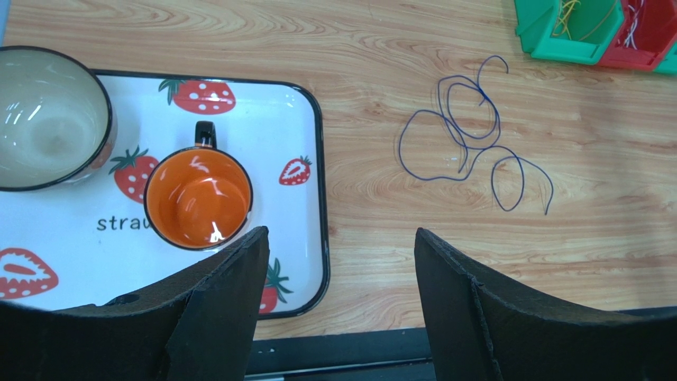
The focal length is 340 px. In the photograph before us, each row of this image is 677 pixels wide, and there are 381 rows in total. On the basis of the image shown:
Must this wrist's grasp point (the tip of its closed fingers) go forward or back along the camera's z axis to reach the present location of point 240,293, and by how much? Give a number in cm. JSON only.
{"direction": "back", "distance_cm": 4.3}

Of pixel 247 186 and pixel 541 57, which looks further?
pixel 541 57

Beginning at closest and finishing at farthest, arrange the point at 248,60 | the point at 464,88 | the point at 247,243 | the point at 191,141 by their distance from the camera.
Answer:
the point at 247,243
the point at 191,141
the point at 248,60
the point at 464,88

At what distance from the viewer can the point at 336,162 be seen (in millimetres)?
422

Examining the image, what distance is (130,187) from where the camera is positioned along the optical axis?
35.6 centimetres

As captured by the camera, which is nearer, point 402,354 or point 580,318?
point 580,318

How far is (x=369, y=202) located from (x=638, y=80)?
0.552 metres

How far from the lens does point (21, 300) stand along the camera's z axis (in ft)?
1.028

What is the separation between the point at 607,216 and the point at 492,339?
0.574m

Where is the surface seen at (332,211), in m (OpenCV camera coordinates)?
(-0.012, 0.021, 0.408)

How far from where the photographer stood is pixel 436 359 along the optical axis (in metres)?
0.113

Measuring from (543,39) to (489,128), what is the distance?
5.89 inches

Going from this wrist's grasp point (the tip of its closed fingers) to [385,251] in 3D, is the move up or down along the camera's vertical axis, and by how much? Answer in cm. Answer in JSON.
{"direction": "down", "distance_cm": 5.0}

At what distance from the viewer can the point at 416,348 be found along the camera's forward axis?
0.402 metres

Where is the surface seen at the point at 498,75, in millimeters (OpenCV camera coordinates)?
(234, -178, 515)

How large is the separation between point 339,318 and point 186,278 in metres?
0.322

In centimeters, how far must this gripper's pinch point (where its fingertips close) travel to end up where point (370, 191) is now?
27.9

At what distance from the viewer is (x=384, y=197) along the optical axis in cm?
42.8

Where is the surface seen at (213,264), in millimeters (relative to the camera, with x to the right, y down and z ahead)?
(-37, 20, 99)

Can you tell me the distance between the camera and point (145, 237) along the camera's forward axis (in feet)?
1.145

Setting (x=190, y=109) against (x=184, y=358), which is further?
(x=190, y=109)

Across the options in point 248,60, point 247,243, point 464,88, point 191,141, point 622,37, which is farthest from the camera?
point 622,37

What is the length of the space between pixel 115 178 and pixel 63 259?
9.0 cm

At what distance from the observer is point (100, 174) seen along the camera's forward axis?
0.351 metres

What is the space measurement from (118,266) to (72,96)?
170 mm

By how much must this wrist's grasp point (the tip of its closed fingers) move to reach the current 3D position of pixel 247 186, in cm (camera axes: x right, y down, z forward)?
(-8.3, -2.6, 15.1)

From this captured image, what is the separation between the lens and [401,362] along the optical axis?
1.291ft
